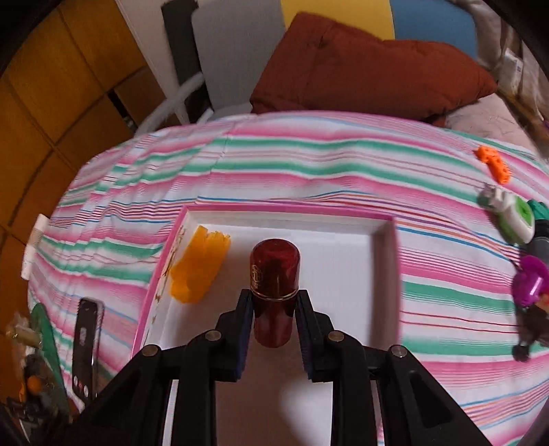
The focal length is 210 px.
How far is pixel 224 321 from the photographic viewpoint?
88mm

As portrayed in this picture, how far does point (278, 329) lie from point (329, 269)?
6.7cm

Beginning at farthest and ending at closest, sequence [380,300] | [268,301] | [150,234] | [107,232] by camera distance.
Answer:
1. [107,232]
2. [150,234]
3. [380,300]
4. [268,301]

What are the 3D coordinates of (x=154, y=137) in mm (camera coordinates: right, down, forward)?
(-251, -218, 357)

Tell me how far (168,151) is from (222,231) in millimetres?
228

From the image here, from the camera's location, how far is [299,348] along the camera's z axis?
5.36 inches

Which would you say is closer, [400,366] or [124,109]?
[400,366]

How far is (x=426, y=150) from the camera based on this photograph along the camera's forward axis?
195mm

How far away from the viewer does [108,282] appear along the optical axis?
0.672ft

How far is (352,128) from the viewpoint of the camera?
0.775ft

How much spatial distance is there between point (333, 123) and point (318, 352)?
0.275 metres

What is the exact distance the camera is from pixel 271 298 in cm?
10.1

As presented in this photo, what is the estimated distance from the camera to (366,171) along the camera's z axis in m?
0.198

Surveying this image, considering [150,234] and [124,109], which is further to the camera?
[124,109]

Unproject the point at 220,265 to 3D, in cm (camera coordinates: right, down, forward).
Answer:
(-4.6, 2.2, 17.8)

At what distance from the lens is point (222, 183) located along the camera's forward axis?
232mm

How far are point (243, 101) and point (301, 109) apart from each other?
55.6 cm

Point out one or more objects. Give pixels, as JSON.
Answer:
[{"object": "brown cushion", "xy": [360, 65]}, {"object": "orange toy", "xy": [494, 165]}, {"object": "green-white dispenser", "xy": [511, 216]}, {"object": "gold ring", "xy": [275, 297]}]
